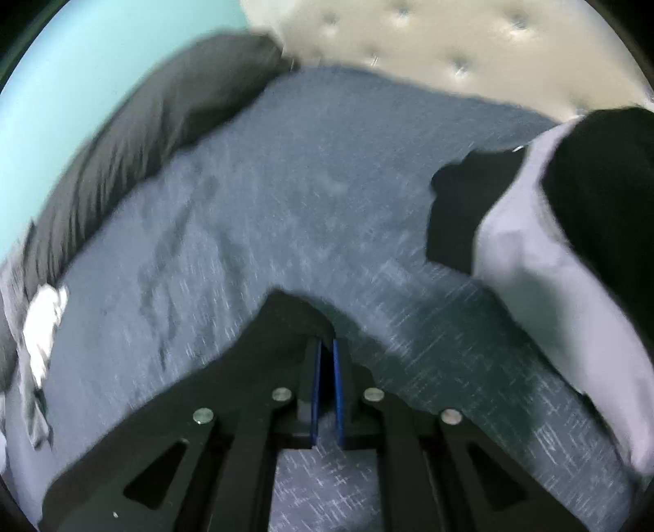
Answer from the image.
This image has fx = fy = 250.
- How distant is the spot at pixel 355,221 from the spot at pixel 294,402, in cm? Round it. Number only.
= 16
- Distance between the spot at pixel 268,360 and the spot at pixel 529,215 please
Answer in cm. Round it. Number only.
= 16
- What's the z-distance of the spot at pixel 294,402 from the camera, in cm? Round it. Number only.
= 8
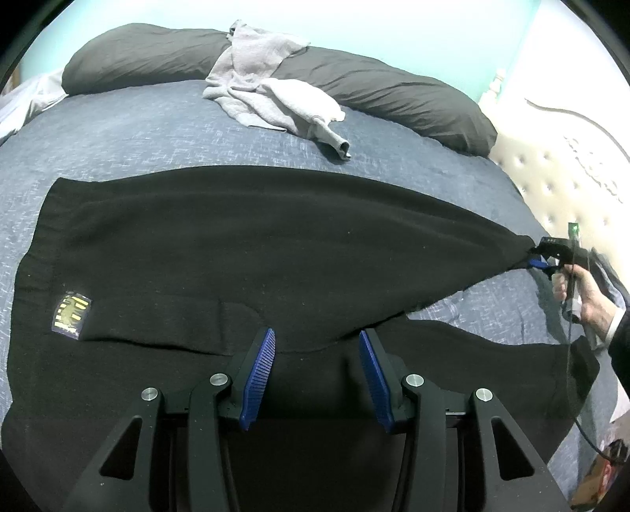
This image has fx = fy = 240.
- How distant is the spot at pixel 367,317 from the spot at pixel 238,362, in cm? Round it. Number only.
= 11
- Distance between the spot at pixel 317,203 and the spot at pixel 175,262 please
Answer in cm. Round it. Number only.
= 14
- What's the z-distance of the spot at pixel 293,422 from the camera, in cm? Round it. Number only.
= 11
